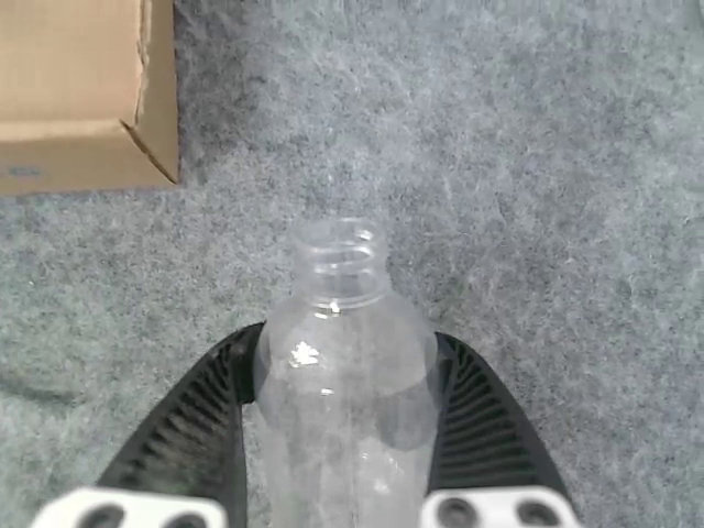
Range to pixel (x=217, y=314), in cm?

18.4 cm

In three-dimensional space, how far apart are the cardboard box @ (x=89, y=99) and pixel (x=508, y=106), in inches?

6.6 in

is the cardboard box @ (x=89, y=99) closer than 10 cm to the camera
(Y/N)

N

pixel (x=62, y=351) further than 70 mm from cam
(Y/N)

Y

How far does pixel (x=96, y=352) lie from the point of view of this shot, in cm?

17.7 cm

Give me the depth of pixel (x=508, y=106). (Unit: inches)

8.3 in

